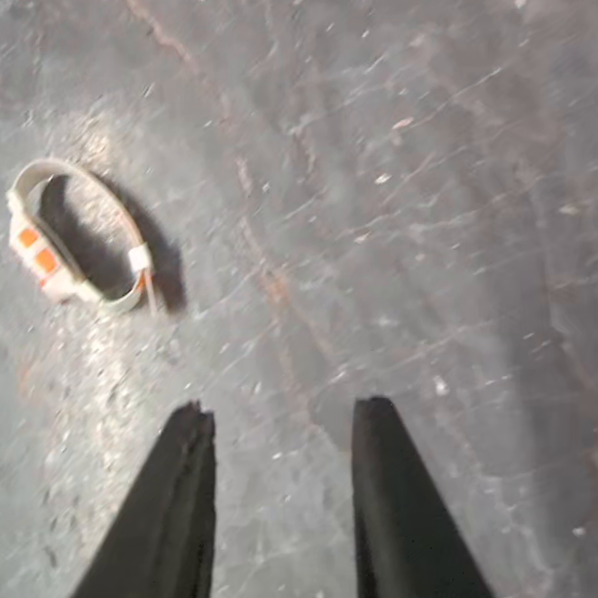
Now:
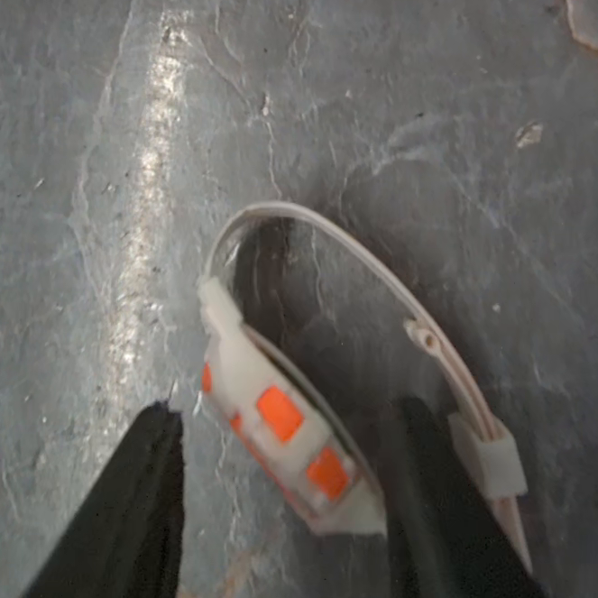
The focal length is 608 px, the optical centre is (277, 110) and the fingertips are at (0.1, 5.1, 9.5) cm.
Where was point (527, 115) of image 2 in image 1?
[146, 82]
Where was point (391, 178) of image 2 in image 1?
[91, 130]
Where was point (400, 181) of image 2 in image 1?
[96, 130]
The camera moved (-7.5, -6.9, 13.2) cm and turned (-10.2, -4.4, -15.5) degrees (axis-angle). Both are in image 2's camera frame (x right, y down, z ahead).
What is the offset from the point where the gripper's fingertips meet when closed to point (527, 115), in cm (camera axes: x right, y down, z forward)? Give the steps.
In image 1: (146, 82)
Lens distortion: small
With the camera's turn undone = (146, 82) rotated by (10.2, 4.4, 15.5) degrees = (218, -55)
Shift in x = 218 − 527 = -309 px
Pixels from centre = 218 − 277 = -59 px
Depth = (focal length × move right − pixels from centre × move ahead) ÷ shift = (608 × (-7.5) − (-59) × 13.2) ÷ (-309) = (-4560 − (-778.8)) ÷ (-309) = -3781.2 ÷ (-309) = 12.2 cm
Right of the camera = (x − centre x) × depth ÷ focal length = (527 − 277) × 12.2 ÷ 608 = 5.0 cm
Down from the camera = (y − centre y) × depth ÷ focal length = (115 − 110) × 12.2 ÷ 608 = 0.1 cm
Offset = (right, down, depth) − fingertips = (5.0, 0.1, 12.2) − (0.1, 5.1, 9.5) = (4.9, -5.0, 2.7) cm
Between the fingers? no
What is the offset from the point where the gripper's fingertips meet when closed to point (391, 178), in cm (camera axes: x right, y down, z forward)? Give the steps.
In image 1: (91, 130)
Lens distortion: small
With the camera's turn undone = (91, 130) rotated by (10.2, 4.4, 15.5) degrees = (154, -21)
Shift in x = 154 − 391 = -237 px
Pixels from centre = 154 − 277 = -123 px
Depth = (focal length × move right − pixels from centre × move ahead) ÷ shift = (608 × (-7.5) − (-123) × 13.2) ÷ (-237) = (-4560 − (-1623.6)) ÷ (-237) = -2936.4 ÷ (-237) = 12.4 cm
Right of the camera = (x − centre x) × depth ÷ focal length = (391 − 277) × 12.4 ÷ 608 = 2.3 cm
Down from the camera = (y − centre y) × depth ÷ focal length = (178 − 110) × 12.4 ÷ 608 = 1.4 cm
Offset = (right, down, depth) − fingertips = (2.3, 1.4, 12.4) − (0.1, 5.1, 9.5) = (2.2, -3.7, 2.9) cm
Between the fingers? no
